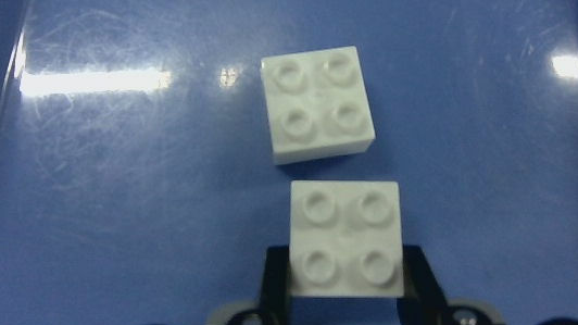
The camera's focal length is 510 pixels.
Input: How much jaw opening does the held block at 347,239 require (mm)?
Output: Approx. 31 mm.
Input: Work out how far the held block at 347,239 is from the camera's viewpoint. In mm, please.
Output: Approx. 143 mm.
